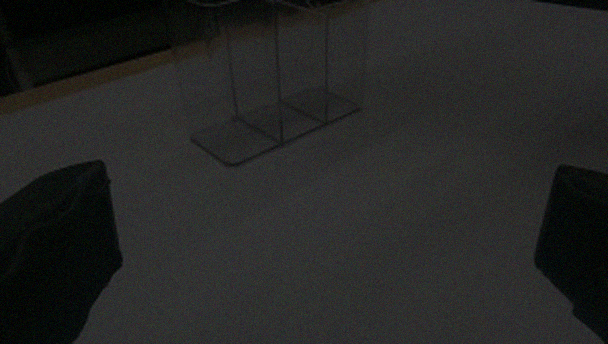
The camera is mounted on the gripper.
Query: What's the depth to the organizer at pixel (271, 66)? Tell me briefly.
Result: 27.7cm.
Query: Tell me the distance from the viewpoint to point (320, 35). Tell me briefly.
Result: The camera is 29.3cm from point (320, 35).
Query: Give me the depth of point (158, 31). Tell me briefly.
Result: Somewhere near 182.2cm.
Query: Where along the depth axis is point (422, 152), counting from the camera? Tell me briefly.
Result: Approximately 30.3cm.
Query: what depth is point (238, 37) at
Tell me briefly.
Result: Roughly 25.3cm from the viewpoint.
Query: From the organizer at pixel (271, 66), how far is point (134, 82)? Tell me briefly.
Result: roughly 20.6cm
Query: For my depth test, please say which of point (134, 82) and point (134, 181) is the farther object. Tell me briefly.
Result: The farther one is point (134, 82).
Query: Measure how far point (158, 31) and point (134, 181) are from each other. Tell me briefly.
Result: Around 171.1cm, point to point.
